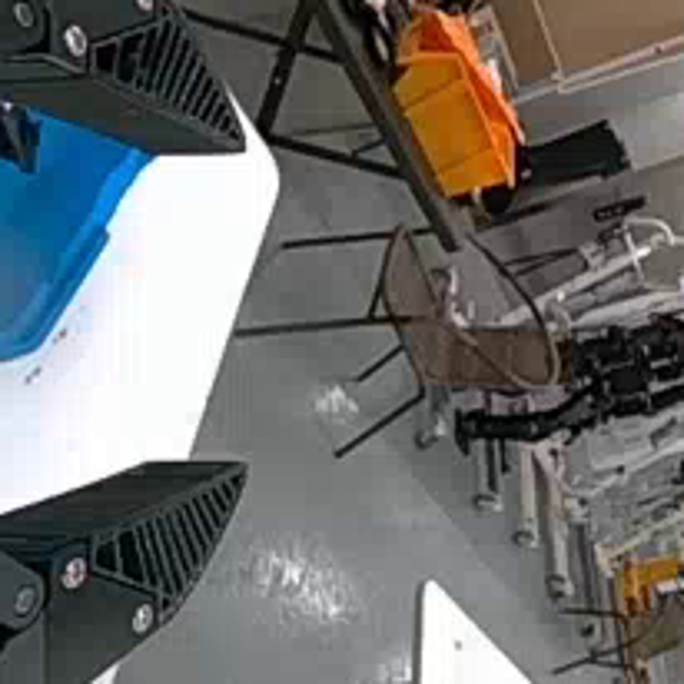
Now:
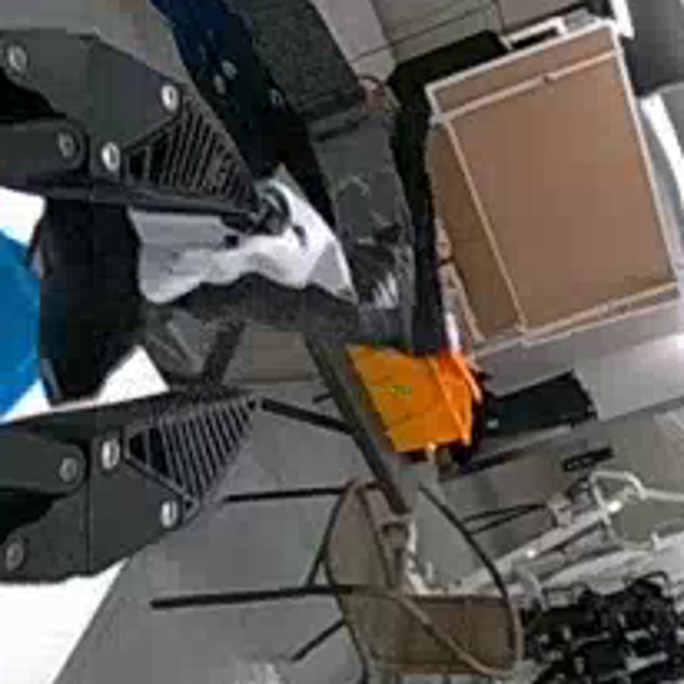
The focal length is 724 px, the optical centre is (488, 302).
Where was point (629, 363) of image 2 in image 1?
[665, 111]
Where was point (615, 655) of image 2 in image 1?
[639, 379]
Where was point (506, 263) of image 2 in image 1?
[542, 5]
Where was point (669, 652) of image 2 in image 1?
out of view
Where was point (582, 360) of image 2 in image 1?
[618, 108]
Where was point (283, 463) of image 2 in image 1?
[330, 208]
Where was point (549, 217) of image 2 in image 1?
out of view
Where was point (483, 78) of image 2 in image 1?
out of view
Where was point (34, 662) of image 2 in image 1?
[205, 344]
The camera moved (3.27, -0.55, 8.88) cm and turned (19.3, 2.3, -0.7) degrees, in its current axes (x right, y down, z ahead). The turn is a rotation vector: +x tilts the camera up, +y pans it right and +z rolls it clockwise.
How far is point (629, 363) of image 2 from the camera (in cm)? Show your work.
Same point in image 1: (665, 111)
Lens distortion: small
Without the rotation = (665, 111) rotated by (-19.3, -2.3, 0.7) degrees = (630, 362)
Disparity in x = 630 - 629 = 1 px, too small to triangulate
Estimated depth ≈ 505.9 cm
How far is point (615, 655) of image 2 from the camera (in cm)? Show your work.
Same point in image 1: (639, 379)
Lens distortion: small
Without the rotation = (639, 379) rotated by (-19.3, -2.3, 0.7) degrees = (620, 646)
Disparity in y = 646 - 655 = -9 px, too small to triangulate
Estimated depth ≈ 284.3 cm
